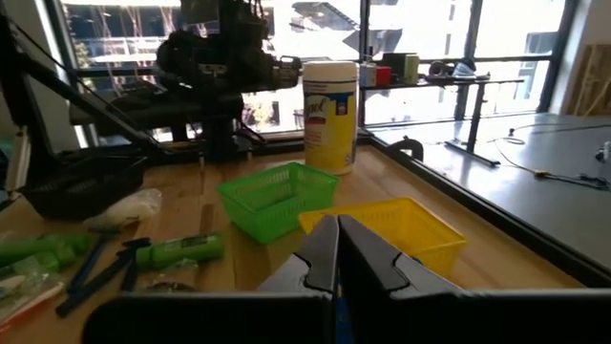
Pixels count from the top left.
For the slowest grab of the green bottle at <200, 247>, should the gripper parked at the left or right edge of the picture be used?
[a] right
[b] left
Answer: a
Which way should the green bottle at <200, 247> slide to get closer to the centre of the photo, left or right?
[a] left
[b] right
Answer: b
